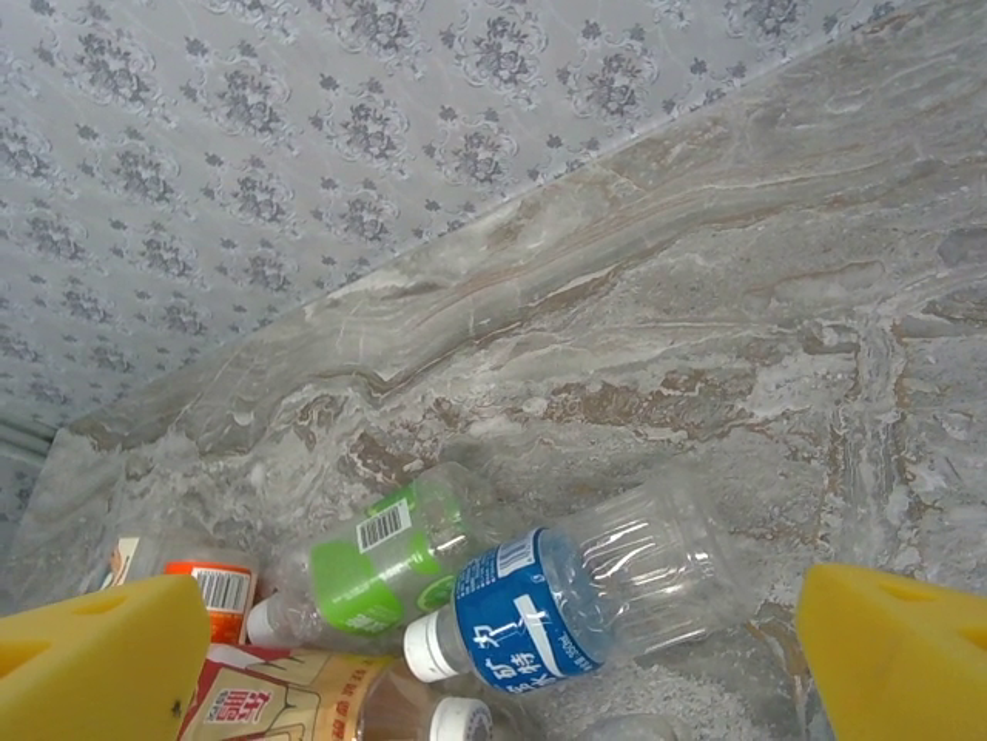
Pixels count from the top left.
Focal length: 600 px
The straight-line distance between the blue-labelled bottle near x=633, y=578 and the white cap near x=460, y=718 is 0.101m.
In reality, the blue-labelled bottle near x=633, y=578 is 0.062m wide.
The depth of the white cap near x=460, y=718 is 0.260m.
